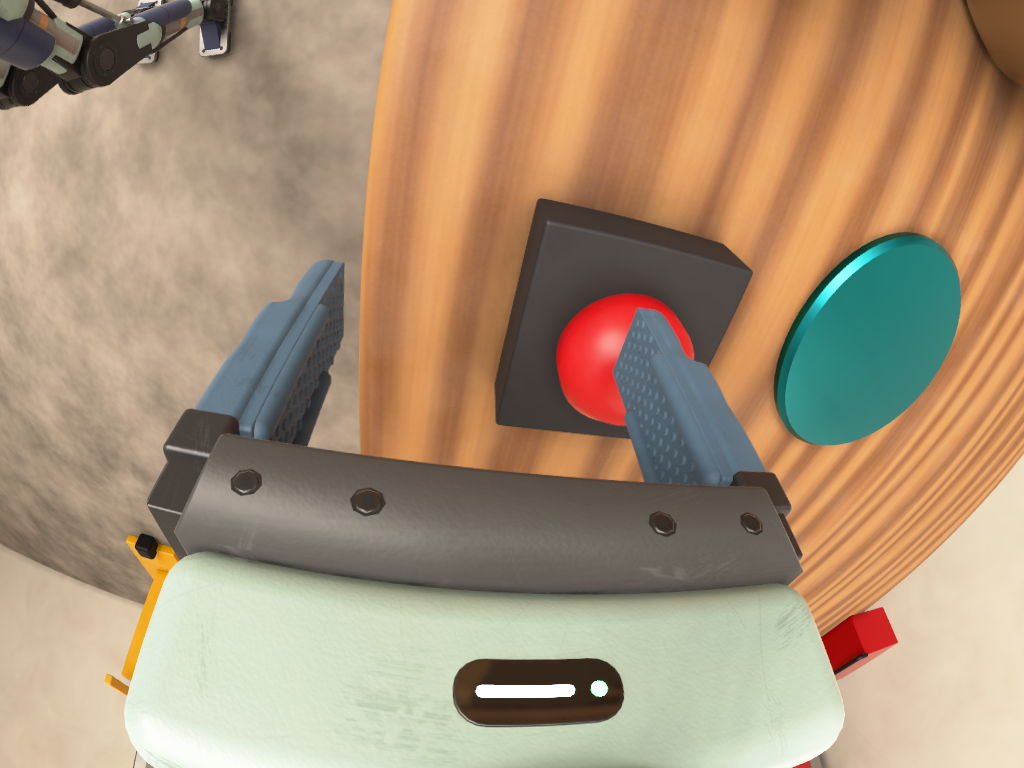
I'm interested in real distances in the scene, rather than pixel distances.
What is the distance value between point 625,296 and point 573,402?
0.052 m

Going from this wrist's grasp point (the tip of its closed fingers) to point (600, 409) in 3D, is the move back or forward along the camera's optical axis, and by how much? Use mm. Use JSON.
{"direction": "forward", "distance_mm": 48}

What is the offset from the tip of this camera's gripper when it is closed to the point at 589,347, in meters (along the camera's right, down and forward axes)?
(0.039, 0.006, 0.036)

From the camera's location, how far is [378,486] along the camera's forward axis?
0.204ft

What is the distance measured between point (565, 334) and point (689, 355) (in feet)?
0.182

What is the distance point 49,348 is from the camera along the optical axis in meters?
1.086

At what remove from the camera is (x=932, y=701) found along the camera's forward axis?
3.556 ft

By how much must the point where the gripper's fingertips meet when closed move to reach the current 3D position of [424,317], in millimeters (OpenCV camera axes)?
(-37, -13, 86)

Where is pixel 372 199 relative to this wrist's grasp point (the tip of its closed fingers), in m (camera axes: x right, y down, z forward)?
(-0.057, -0.064, 0.048)

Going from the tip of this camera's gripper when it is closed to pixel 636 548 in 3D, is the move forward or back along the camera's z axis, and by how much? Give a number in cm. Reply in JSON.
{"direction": "back", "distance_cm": 9.0}

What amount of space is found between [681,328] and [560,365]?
5.5 cm

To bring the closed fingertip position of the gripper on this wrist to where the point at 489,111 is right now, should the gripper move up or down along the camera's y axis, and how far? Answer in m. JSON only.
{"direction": "up", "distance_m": 0.095}

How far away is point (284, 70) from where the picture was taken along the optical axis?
74.5 centimetres

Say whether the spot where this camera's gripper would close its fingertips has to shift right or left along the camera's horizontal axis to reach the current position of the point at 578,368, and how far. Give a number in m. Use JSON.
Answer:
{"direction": "right", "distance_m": 0.035}

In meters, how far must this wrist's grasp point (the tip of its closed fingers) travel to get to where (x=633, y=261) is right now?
0.074

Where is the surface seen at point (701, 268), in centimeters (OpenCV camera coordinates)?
(8.3, -5.0, 18.9)

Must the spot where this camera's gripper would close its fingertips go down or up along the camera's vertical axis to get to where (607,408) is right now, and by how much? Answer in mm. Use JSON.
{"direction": "down", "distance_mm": 32}

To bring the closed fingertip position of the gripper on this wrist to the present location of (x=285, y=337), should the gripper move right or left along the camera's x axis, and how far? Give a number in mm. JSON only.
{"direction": "left", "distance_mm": 45}

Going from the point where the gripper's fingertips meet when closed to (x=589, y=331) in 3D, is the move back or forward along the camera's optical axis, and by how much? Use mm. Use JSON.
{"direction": "forward", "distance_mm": 37}

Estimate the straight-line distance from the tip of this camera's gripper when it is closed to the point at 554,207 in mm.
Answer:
73
